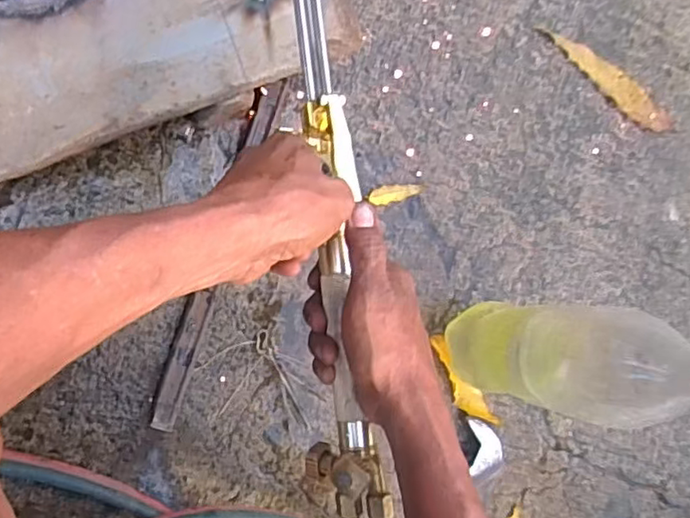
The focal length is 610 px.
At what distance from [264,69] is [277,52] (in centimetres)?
1.9

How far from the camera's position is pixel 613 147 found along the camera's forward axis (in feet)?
2.429

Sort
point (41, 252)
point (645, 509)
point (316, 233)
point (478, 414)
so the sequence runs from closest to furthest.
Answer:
point (41, 252), point (316, 233), point (478, 414), point (645, 509)

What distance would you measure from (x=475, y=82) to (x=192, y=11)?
1.033ft

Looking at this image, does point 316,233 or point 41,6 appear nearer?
point 316,233

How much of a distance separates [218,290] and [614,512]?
51.0cm

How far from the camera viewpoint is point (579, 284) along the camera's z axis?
721 millimetres

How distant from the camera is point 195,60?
526 mm

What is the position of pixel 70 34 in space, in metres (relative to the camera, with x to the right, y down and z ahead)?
(-0.229, -0.186, 0.495)

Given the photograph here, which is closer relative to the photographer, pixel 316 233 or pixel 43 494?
pixel 316 233

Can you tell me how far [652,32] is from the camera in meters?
0.758

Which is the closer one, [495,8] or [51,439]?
[51,439]

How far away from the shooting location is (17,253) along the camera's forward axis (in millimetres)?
229

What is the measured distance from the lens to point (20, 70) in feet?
1.587

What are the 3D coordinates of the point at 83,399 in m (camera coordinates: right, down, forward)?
(-0.241, 0.129, 0.534)

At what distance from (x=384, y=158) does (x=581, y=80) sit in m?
0.249

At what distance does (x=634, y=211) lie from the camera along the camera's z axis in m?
0.749

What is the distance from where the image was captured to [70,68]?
19.47 inches

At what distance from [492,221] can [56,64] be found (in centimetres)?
45.9

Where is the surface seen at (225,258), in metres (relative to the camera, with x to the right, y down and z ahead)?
(-0.061, 0.000, 0.303)

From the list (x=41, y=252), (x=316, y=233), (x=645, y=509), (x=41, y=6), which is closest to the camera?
(x=41, y=252)

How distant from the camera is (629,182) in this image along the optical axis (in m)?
0.746
